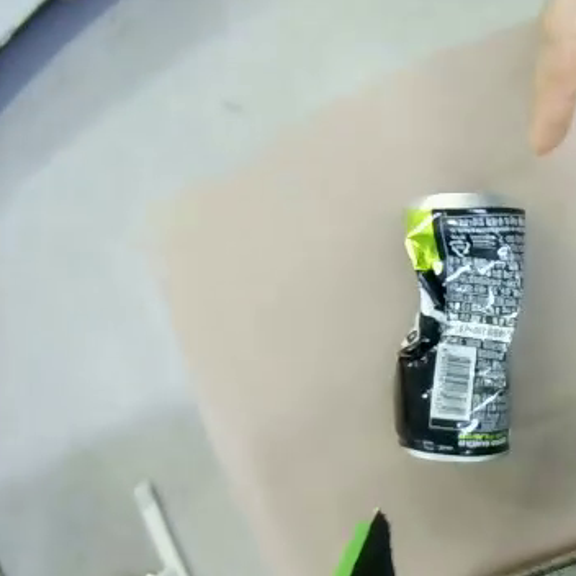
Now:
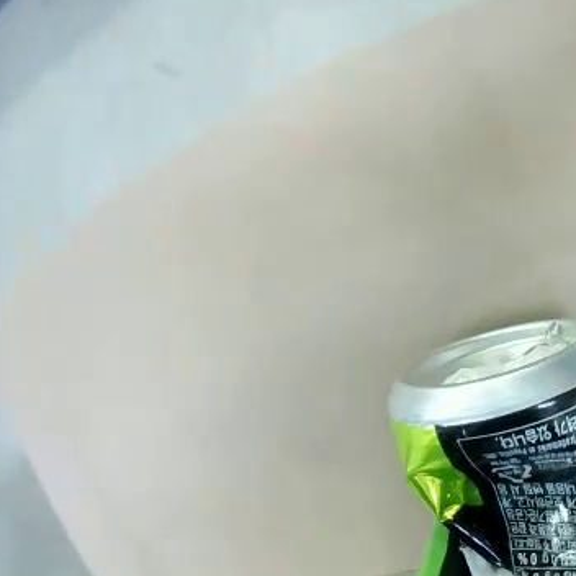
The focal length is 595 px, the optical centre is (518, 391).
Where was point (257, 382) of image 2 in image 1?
[336, 241]
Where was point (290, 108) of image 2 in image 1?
[366, 96]
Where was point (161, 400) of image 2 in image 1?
[273, 256]
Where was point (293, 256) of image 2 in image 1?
[364, 172]
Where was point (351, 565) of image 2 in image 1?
[378, 357]
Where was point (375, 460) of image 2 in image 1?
[399, 286]
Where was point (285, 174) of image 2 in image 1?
[362, 129]
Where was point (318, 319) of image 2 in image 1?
[374, 205]
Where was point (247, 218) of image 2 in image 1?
[339, 152]
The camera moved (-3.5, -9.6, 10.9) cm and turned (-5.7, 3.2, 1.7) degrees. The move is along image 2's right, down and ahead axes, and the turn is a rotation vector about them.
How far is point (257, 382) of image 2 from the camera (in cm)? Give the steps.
In image 1: (336, 241)
Lens distortion: too large to triangulate
Depth by eye ≈ 15.8 cm
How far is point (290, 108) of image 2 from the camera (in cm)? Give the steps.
In image 1: (366, 96)
Lens distortion: too large to triangulate
Depth by eye ≈ 13.7 cm
